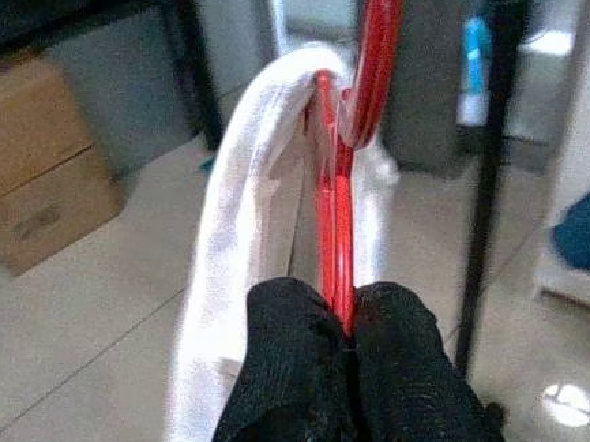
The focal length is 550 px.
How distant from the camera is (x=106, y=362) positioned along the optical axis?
1068 mm

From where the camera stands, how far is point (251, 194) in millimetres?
153

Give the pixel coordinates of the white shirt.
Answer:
(228, 240)

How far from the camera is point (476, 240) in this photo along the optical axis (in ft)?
1.602

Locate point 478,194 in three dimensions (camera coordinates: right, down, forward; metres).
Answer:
(0.154, -0.022, 0.463)

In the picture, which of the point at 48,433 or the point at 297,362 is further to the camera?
the point at 48,433

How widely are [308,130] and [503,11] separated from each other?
289 millimetres

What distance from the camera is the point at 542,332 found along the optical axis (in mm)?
1017

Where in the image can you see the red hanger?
(334,247)

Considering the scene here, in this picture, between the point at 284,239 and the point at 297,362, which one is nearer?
the point at 297,362

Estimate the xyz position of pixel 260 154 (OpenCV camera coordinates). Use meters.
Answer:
(-0.009, -0.017, 0.146)

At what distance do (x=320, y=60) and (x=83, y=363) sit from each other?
1.079 m

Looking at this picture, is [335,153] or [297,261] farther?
[297,261]

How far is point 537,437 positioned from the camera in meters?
0.865

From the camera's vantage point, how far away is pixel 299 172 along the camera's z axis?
5.85 inches

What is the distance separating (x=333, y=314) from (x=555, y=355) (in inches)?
40.42

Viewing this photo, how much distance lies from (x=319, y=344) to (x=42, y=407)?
1090mm

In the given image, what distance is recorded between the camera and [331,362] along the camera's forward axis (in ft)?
0.234

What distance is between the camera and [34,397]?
40.14 inches
